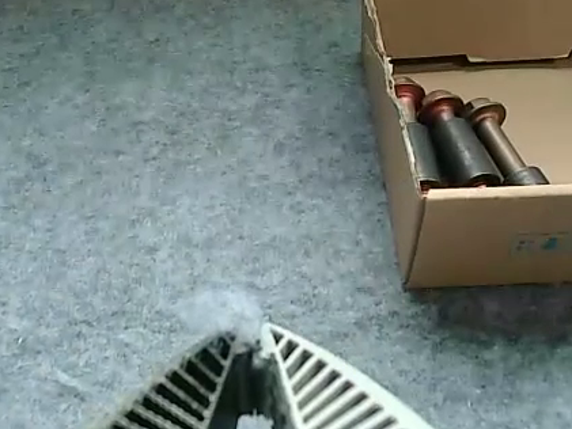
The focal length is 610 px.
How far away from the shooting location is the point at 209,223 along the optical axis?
0.250 metres

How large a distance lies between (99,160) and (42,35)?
0.111 metres

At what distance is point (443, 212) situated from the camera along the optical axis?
191 mm

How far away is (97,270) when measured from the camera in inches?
9.30

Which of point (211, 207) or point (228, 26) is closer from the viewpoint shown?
point (211, 207)

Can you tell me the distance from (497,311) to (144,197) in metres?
0.148

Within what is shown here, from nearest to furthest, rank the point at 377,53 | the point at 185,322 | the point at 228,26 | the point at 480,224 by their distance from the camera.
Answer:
the point at 480,224
the point at 185,322
the point at 377,53
the point at 228,26

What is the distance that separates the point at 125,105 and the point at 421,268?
16.9 cm

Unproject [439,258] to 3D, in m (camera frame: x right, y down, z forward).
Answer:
(0.053, 0.015, 0.210)

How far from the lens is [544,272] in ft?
0.716

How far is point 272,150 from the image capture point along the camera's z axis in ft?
0.910

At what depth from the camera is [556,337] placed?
211 millimetres

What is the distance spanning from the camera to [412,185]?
0.200 m

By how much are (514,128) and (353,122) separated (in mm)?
72

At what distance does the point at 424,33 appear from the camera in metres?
0.299

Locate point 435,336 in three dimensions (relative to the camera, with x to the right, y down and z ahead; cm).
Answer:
(5.2, 4.3, 21.3)

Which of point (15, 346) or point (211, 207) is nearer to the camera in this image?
point (15, 346)

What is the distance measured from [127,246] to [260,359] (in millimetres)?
138

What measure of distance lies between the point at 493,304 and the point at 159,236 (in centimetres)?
13.1

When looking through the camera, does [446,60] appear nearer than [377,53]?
No

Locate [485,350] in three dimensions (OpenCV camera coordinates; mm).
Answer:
(68, 47, 208)

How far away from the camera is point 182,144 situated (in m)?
0.281

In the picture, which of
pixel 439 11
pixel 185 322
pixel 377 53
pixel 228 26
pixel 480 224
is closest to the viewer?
pixel 480 224
